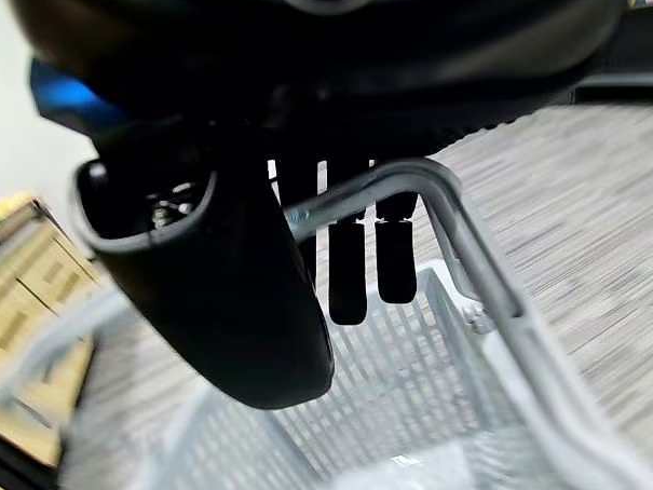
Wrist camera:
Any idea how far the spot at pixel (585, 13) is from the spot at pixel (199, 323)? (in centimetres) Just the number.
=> 8.5
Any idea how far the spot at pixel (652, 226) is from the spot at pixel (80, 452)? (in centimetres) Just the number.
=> 190.3
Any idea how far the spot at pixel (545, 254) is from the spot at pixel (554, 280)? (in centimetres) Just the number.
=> 13.2
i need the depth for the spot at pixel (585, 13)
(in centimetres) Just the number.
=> 5.4
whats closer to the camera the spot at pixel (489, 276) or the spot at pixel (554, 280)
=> spot at pixel (489, 276)
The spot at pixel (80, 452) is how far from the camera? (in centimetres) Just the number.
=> 99.0
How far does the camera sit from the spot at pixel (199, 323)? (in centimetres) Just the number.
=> 6.2
